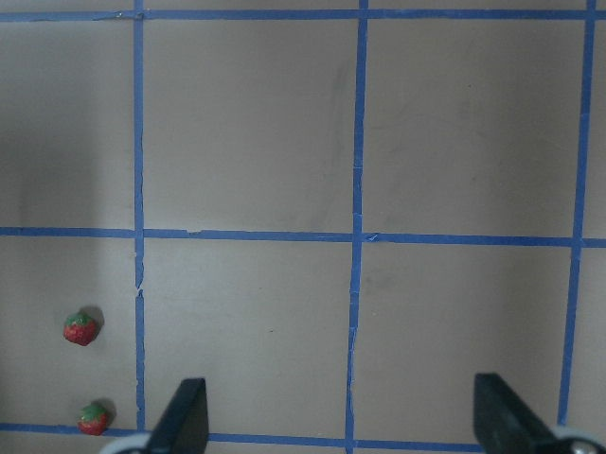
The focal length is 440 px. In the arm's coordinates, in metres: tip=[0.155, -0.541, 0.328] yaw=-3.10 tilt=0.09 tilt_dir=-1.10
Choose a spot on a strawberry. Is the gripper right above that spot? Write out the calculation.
Strawberry: pixel (80, 328)
Where the gripper would land: (330, 274)
Offset right in the picture ≈ -0.271 m
Offset up in the picture ≈ -0.054 m
Picture right, in the arm's axes = (cos(yaw), sin(yaw)) = (cos(-3.10), sin(-3.10)) = (-0.999, -0.042)
Picture up, in the arm's axes = (-sin(yaw), cos(yaw)) = (0.042, -0.999)
Move = offset right · picture right + offset up · picture up = -0.271 · (-0.999, -0.042) + (-0.054) · (0.042, -0.999) = (0.268, 0.065) m
New position = tip + move = (0.155, -0.541) + (0.268, 0.065) = (0.423, -0.476) m
Distance to move = √(0.268² + 0.065²) = 0.276 m
Lined up (within 0.02 m)? 0.276 ≥ 0.02, so no
